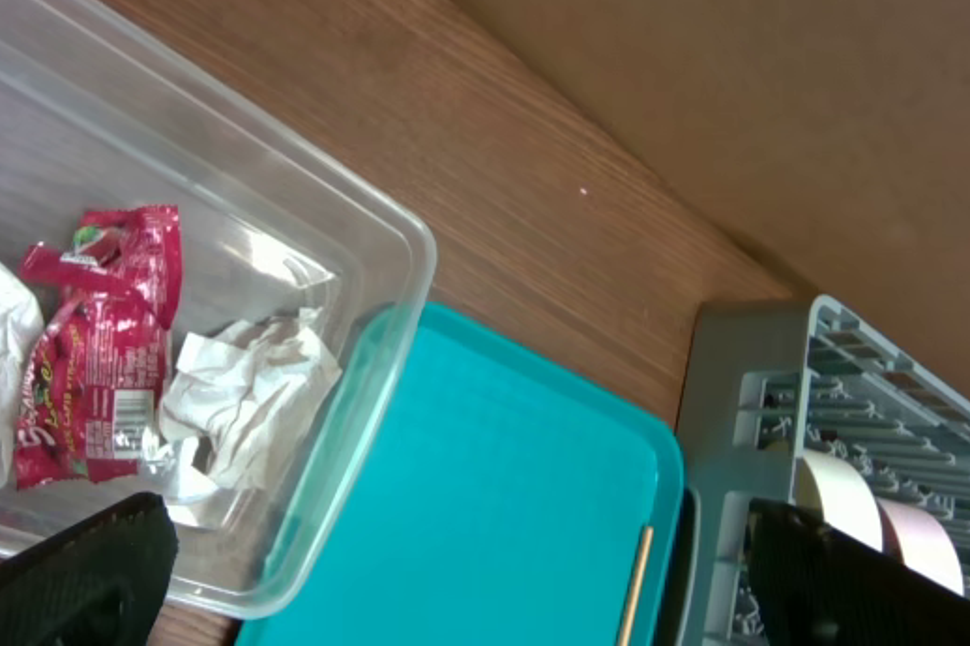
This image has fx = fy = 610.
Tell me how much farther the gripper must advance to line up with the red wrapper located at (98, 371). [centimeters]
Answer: 17.3 cm
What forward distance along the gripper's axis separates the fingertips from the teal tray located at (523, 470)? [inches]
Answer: 10.5 in
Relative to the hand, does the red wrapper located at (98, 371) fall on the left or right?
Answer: Left
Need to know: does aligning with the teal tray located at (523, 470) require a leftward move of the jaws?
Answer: No
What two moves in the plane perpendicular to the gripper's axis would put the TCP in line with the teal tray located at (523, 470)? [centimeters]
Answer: Right: 4.2 cm; down: 21.8 cm
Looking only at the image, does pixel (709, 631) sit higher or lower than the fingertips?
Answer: Lower
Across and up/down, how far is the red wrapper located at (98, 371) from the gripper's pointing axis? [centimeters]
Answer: Left: 17.3 cm; down: 7.9 cm
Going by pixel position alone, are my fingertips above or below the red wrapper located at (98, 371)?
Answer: Below
